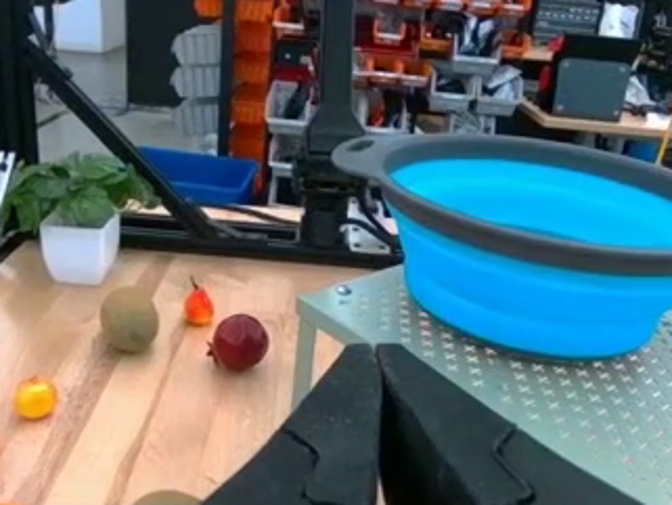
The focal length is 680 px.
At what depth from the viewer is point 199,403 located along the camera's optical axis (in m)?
0.543

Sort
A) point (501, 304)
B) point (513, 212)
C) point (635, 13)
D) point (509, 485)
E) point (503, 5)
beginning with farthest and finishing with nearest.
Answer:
point (635, 13) > point (503, 5) > point (513, 212) > point (501, 304) > point (509, 485)

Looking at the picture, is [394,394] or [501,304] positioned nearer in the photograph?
[394,394]

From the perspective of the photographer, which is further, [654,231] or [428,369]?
[654,231]

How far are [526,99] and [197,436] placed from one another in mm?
2202

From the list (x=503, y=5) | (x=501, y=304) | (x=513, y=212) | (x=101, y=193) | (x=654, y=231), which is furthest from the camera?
(x=503, y=5)

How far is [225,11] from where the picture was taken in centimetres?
264.3

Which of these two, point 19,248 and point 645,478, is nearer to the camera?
point 645,478

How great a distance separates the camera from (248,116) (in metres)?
2.842

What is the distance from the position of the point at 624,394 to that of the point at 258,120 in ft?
8.553

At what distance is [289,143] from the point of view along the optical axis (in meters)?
2.515

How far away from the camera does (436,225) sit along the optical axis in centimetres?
32.9

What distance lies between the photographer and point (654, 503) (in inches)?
10.55

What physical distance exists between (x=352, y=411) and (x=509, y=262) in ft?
0.807

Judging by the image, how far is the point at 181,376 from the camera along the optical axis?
1.894 feet

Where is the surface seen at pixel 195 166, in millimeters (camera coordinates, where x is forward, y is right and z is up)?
(2687, -564, 343)

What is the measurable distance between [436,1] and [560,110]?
0.562 metres

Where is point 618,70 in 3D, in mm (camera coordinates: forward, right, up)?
(2305, 944, 610)

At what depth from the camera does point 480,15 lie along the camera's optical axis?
2289mm

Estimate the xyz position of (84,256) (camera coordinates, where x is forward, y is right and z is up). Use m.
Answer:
(0.691, -0.262, -0.004)

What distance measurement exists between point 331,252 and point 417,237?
1.512ft

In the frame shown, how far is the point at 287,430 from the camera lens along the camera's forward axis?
74 mm

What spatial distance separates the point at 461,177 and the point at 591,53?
2083 mm
